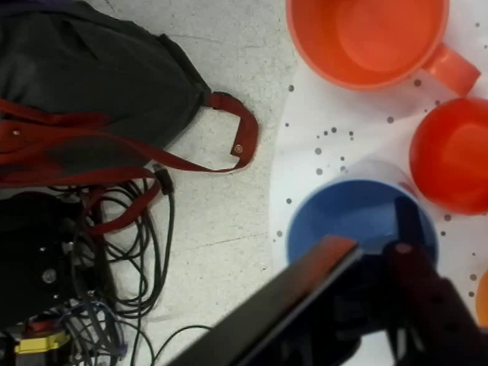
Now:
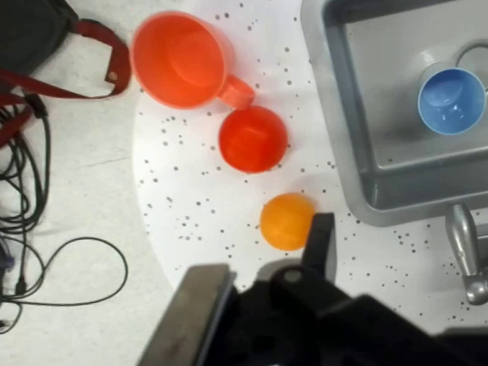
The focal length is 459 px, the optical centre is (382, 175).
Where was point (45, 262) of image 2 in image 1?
[155, 352]
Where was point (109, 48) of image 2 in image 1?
[237, 119]
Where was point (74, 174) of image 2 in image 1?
[192, 254]
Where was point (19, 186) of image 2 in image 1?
[140, 266]
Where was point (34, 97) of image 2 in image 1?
[163, 173]
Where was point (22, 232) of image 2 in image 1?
[138, 316]
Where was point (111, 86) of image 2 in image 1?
[236, 159]
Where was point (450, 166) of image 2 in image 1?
out of view
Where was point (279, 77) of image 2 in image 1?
out of view
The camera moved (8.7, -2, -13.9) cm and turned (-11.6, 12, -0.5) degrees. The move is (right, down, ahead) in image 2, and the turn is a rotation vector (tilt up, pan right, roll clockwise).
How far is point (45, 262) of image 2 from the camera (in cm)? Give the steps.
In image 1: (155, 352)
Lens distortion: small
With the camera's turn undone = (155, 352) rotated by (11.6, -12, 0.5) degrees = (37, 265)
Shift in x = 37 - 45 = -8 px, too small to triangulate
Estimated depth ~ 99.5 cm
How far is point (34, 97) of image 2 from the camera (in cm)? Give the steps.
In image 1: (163, 173)
Lens distortion: small
With the camera's turn undone = (163, 173) rotated by (11.6, -12, 0.5) degrees = (22, 69)
Shift in y = 69 - 97 = -28 px
Pixels from centre = 69 - 175 = -106 px
Depth = (focal length * move down - pixels from centre * move ahead) / shift = (459 * (-2) - (-106) * (-13.9)) / (-28) = (-918 - 1473.4) / (-28) = -2391.4 / (-28) = 85.4 cm
